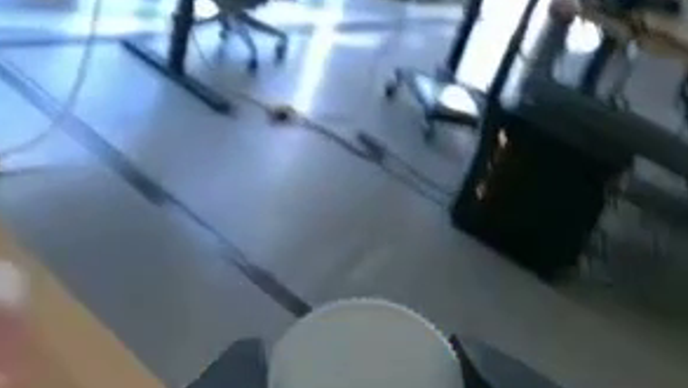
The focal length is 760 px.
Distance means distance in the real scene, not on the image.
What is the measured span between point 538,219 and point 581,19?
0.813 meters

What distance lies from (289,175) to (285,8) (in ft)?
6.969

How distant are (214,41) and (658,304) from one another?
7.841ft

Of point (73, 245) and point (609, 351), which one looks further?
point (609, 351)

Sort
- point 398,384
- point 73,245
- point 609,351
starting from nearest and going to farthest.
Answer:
point 398,384, point 73,245, point 609,351

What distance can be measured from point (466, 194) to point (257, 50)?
153.6 cm

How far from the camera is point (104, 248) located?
6.909 ft

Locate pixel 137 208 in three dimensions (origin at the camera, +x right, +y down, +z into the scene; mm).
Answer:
(-650, 45, 2344)

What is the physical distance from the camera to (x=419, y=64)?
13.805 feet

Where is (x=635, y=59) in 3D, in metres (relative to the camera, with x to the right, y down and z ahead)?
(1.108, -0.507, 3.017)

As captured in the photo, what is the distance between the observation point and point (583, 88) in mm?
3003

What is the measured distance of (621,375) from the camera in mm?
2364

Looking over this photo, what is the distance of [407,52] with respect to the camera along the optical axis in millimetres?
4516

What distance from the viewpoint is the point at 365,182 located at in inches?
117.37

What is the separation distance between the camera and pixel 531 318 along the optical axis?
8.166 feet

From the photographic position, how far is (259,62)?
3807 millimetres

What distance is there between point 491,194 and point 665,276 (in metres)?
0.900

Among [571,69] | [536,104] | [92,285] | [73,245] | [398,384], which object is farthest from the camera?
[571,69]

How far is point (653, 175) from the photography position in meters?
3.064

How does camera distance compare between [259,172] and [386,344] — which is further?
[259,172]

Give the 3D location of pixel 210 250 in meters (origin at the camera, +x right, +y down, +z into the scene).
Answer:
(-0.405, 0.171, 2.258)

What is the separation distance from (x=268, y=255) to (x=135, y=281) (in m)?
0.461
